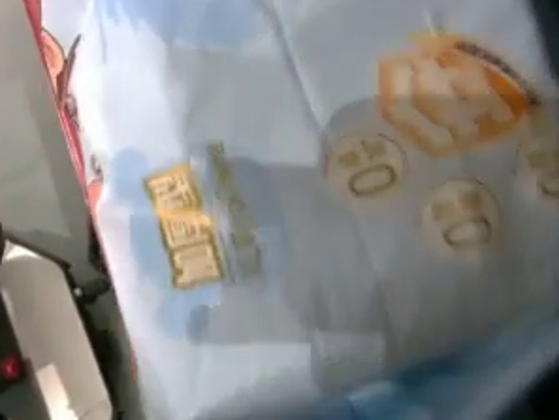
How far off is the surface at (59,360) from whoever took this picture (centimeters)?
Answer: approximately 84.6 centimeters
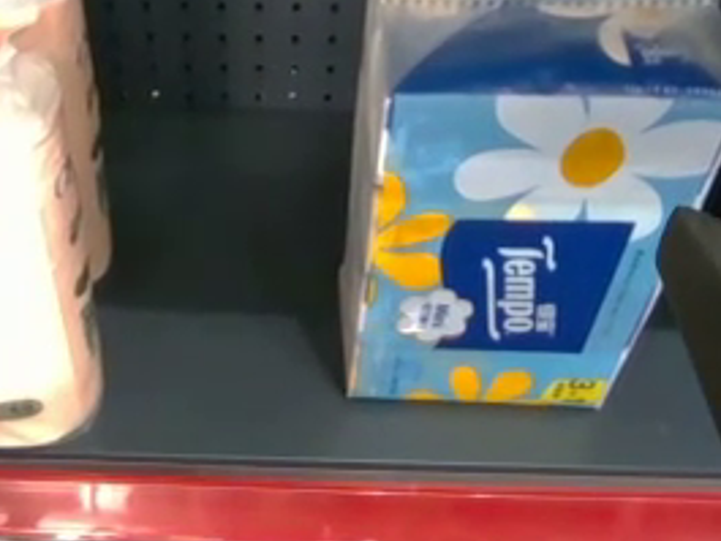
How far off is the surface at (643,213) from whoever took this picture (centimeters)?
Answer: approximately 38.3 centimeters
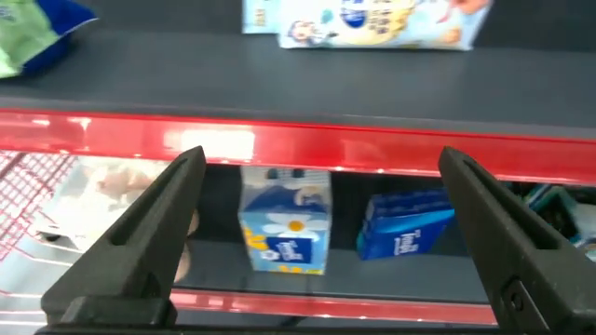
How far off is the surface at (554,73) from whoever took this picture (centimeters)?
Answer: approximately 31.6 centimeters
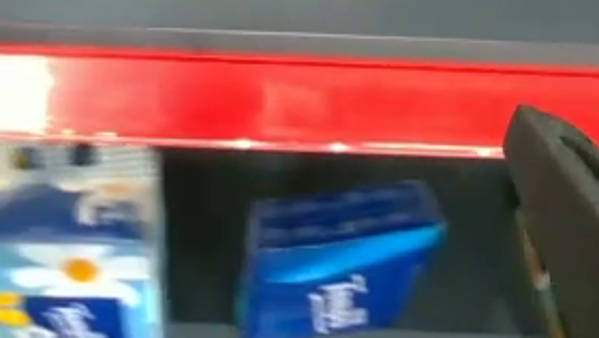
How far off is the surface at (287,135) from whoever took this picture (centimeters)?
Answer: approximately 29.0 centimeters
